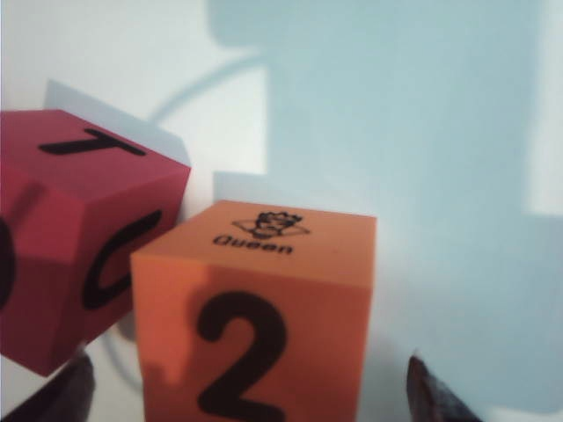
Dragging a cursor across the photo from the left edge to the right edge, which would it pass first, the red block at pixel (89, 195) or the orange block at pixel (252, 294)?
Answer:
the red block
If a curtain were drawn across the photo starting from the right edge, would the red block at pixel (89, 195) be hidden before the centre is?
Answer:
no
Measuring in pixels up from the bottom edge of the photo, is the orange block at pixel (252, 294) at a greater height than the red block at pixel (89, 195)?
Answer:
no
